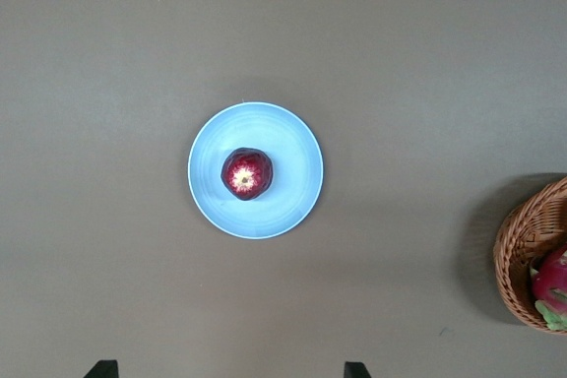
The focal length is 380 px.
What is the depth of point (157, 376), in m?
0.68
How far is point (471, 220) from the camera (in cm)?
59.7
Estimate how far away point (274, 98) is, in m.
0.56
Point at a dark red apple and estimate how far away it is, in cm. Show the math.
Location: (246, 171)
Edge pixels: (229, 190), (265, 154)
Span in pixels = sqrt((265 - 229)^2 + (190 - 154)^2) = 51 px
True span: about 7.0 cm
Depth = focal length * true span / span in pixels = 380 * 7.0 / 51 = 52.2 cm
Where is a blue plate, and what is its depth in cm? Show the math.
Location: (266, 127)
Edge pixels: (255, 102), (255, 238)
Span in pixels = 238 - 102 = 136 px
True span: about 20.0 cm
Depth = focal length * true span / span in pixels = 380 * 20.0 / 136 = 55.9 cm
